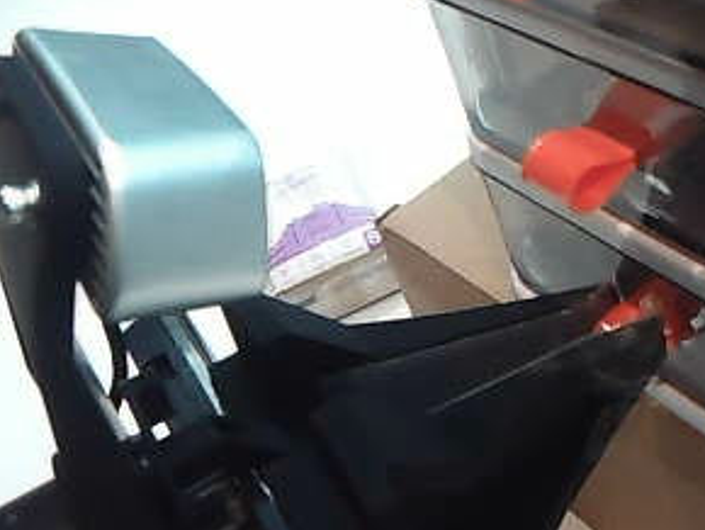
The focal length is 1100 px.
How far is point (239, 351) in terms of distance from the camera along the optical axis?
22.2 cm

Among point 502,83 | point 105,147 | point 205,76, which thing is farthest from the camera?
point 205,76

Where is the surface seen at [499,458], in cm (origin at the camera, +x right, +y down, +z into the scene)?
(2.7, 3.6, 20.6)

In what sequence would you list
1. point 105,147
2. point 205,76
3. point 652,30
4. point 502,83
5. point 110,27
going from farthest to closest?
point 110,27
point 205,76
point 502,83
point 652,30
point 105,147

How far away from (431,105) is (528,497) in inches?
14.03

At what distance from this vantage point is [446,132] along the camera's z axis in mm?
530

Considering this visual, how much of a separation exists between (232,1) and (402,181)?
25.5cm

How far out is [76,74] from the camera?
0.512 ft

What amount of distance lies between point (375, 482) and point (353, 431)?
13mm

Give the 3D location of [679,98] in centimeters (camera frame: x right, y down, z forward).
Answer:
(5.5, -2.8, 18.1)

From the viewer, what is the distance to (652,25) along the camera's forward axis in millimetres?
176

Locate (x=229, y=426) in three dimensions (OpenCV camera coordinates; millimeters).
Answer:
(-21, 28, 201)

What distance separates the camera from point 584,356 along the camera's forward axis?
222 millimetres

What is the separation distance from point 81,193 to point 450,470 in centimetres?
8.6

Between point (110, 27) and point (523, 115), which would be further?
point (110, 27)

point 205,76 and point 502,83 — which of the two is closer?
point 502,83

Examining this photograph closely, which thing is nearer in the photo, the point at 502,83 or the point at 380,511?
the point at 380,511

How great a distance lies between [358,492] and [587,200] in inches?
2.71

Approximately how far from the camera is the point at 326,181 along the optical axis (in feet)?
1.560

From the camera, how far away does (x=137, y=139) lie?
145mm

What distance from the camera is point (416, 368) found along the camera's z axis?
0.714ft

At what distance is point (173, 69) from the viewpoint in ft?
0.542

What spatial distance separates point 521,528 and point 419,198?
15.1 cm
